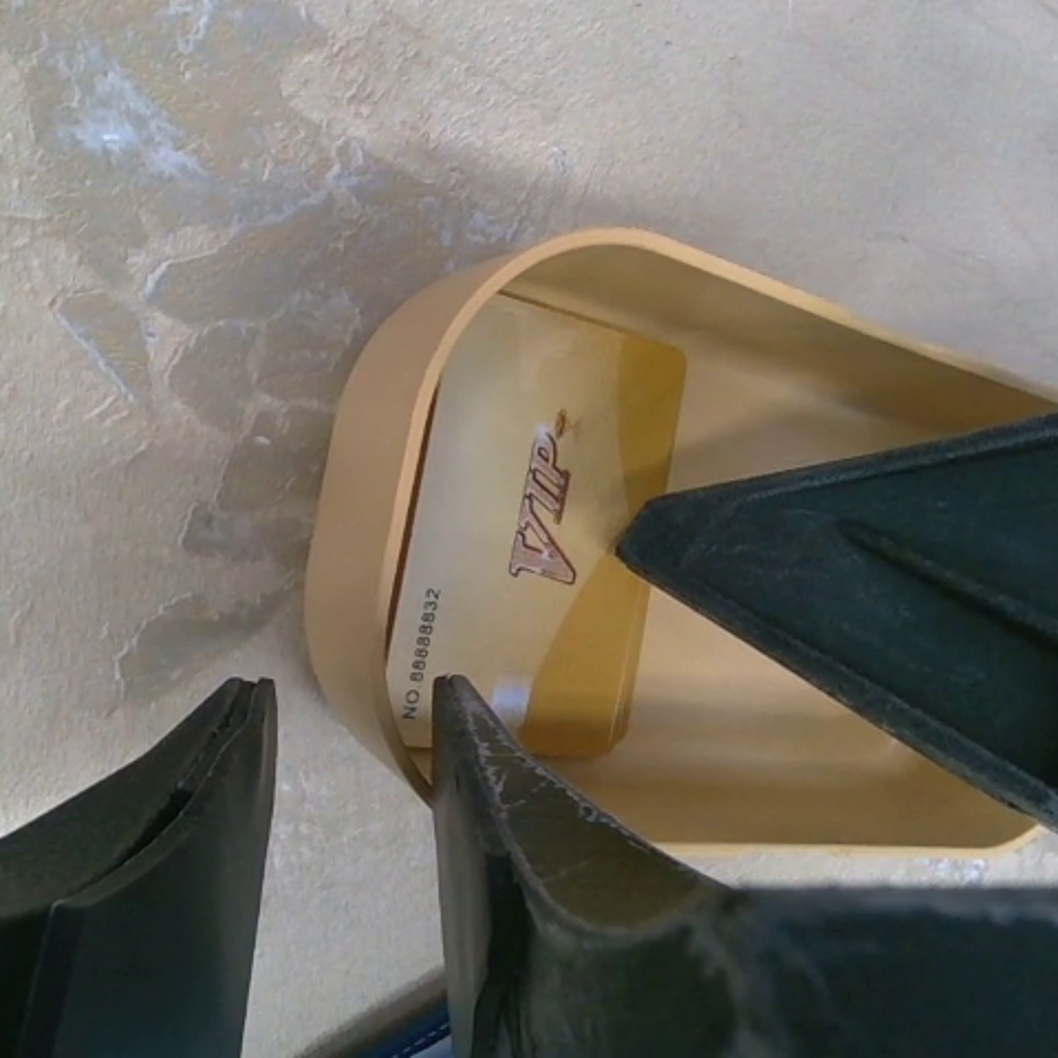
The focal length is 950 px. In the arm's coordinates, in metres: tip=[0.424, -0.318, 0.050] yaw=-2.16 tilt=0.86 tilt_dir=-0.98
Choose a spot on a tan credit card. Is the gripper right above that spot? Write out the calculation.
Tan credit card: pixel (519, 611)
Where the gripper would land: (350, 698)
Error right in the image ≈ 0.044 m
Error up in the image ≈ 0.009 m
Image right, in the arm's axes = (cos(yaw), sin(yaw)) = (cos(-2.16), sin(-2.16)) = (-0.556, -0.831)
Image up, in the arm's axes = (-sin(yaw), cos(yaw)) = (0.831, -0.556)
Move = error right * image right + error up * image up = 0.044 * (-0.556, -0.831) + 0.009 * (0.831, -0.556) = (-0.017, -0.042) m
New position = tip + move = (0.424, -0.318) + (-0.017, -0.042) = (0.407, -0.360) m
Distance to move = sqrt((-0.017)^2 + (-0.042)^2) = 0.045 m
Lined up (within 0.02 m)? 0.045 >= 0.02, so no
